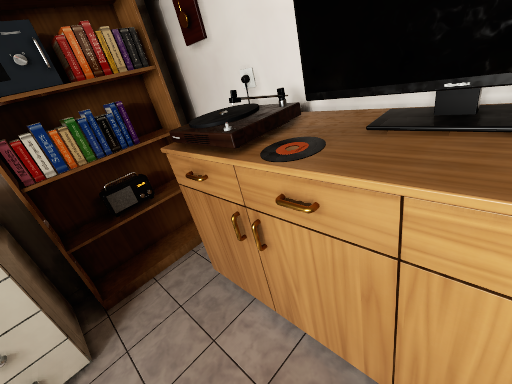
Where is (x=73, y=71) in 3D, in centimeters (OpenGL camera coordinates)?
(-80.4, 53.1, -110.4)

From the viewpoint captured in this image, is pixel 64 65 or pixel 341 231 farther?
pixel 64 65

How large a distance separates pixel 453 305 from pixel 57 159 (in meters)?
1.457

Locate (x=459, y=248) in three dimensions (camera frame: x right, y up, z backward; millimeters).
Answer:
(322, -89, -396)

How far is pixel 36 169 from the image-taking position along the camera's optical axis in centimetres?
108.0

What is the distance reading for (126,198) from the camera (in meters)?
1.403

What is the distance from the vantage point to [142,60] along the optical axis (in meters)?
1.286

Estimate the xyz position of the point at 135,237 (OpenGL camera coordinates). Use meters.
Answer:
(-0.782, -0.295, -1.625)

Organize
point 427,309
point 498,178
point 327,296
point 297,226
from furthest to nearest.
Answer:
1. point 327,296
2. point 297,226
3. point 427,309
4. point 498,178

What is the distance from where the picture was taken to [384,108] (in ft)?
2.632

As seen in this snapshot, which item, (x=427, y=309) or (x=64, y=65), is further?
(x=64, y=65)

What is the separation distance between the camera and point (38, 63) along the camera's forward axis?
1.009 metres

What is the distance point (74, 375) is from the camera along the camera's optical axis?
108.4 cm

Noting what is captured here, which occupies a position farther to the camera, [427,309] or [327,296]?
[327,296]

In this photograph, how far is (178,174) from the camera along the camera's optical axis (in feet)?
3.471

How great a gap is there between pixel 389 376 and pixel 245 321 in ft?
1.991

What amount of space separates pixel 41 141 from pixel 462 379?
157.7 cm

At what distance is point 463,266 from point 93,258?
5.579ft

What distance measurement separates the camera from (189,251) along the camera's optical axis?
1.676 metres

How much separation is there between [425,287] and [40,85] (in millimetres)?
1459

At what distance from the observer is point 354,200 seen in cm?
49.2

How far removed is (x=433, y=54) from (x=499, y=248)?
0.431 metres

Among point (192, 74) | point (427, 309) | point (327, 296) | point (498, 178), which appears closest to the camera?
point (498, 178)
